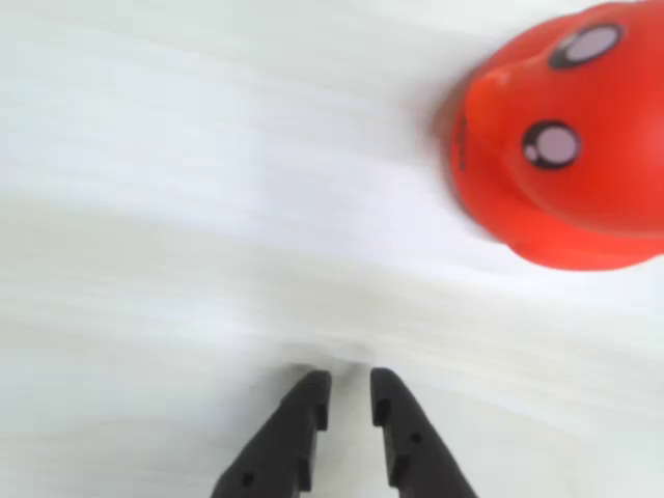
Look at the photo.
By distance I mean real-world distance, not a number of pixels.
measured distance point [376, 334] to point [302, 361]: 2.3 centimetres
measured distance point [344, 186] to point [181, 287]: 5.4 centimetres
measured distance point [31, 439] to point [74, 422]: 1.4 centimetres
camera range to point [74, 422]: 10.5 centimetres
